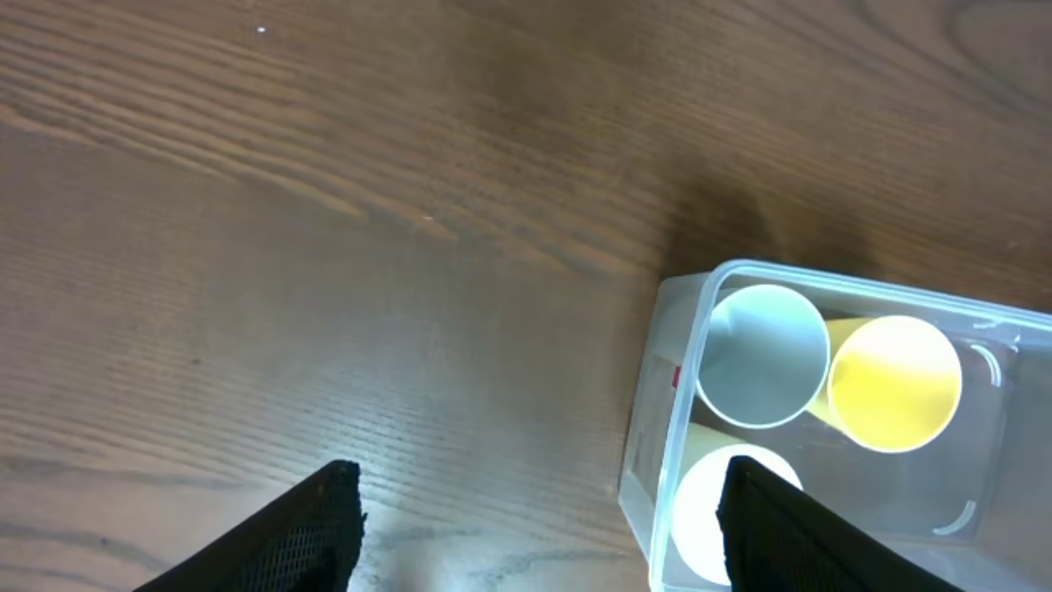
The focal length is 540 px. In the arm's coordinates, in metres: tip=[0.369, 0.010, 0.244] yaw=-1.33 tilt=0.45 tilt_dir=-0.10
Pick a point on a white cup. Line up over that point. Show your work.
White cup: pixel (765, 359)
Going straight down, the gripper lands at: (466, 334)
Gap right in the picture ≈ 0.180 m
Gap up in the picture ≈ -0.011 m
Picture right, in the arm's axes = (cos(yaw), sin(yaw)) = (cos(-1.33), sin(-1.33)) = (0.238, -0.971)
Picture up, in the arm's axes = (-sin(yaw), cos(yaw)) = (0.971, 0.238)
Move = gap right × picture right + gap up × picture up = 0.180 × (0.238, -0.971) + (-0.011) × (0.971, 0.238) = (0.032, -0.177) m
Goal = tip + move = (0.369, 0.010) + (0.032, -0.177) = (0.401, -0.167) m
Length of the move = √(0.032² + (-0.177)²) = 0.180 m
Lined up already (within 0.02 m)? 0.180 ≥ 0.02, so no
